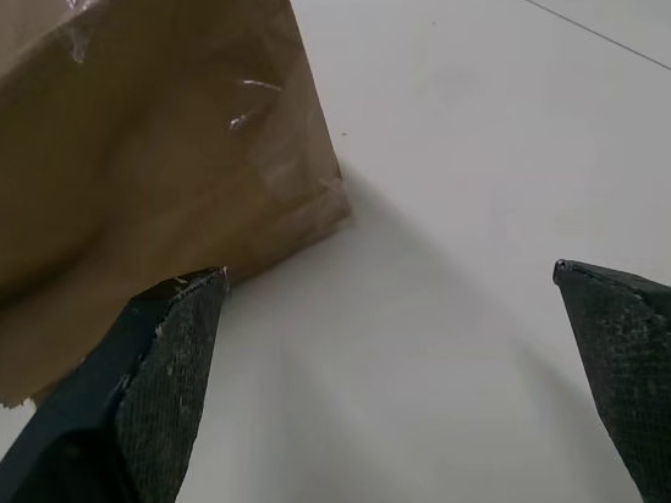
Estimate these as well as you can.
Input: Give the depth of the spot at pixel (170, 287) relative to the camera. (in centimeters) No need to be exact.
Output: 8
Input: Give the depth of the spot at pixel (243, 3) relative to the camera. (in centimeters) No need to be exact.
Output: 11
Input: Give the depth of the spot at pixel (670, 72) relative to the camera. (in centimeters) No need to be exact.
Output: 23
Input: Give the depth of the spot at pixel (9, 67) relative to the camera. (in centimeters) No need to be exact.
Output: 9
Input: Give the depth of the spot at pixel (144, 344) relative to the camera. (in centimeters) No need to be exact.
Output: 7
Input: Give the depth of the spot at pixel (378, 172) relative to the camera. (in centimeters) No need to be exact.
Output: 20
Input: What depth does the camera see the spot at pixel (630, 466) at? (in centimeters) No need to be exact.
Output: 8
